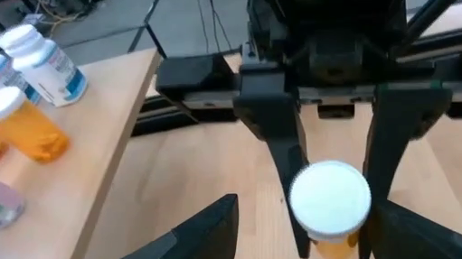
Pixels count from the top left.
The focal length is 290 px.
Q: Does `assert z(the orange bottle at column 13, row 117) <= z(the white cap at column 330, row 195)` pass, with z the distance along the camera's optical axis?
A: No.
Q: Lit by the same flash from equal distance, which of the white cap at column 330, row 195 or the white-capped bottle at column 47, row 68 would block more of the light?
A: The white-capped bottle.
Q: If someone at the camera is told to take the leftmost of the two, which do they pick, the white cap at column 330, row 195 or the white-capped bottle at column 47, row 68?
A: The white-capped bottle.
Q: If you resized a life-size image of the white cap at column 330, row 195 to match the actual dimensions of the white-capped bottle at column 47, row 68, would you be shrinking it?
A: No.
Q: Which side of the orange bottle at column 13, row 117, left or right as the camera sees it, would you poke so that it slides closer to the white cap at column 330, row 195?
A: Left.
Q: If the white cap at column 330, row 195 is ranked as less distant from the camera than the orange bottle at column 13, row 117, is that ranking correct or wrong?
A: Correct.
